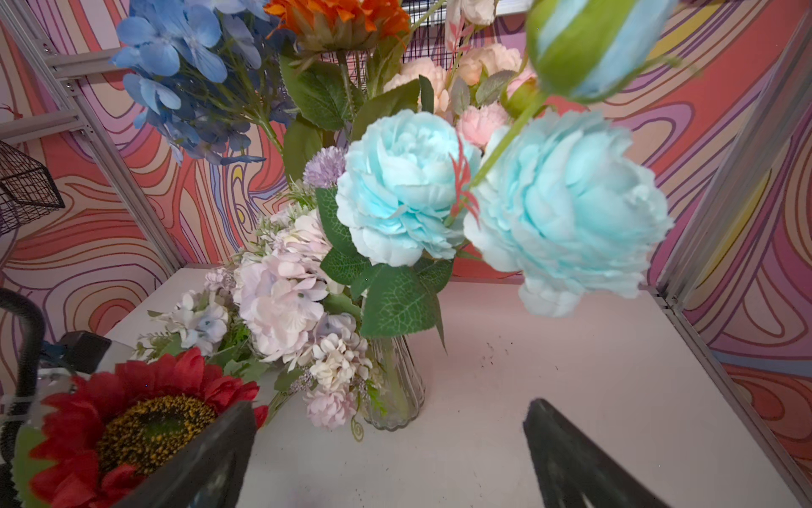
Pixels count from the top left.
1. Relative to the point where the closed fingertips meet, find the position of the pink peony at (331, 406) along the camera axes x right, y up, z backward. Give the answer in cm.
(-3.8, -4.6, -9.7)
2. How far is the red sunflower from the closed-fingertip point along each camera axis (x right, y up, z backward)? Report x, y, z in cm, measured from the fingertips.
(-13.5, -3.1, -4.7)
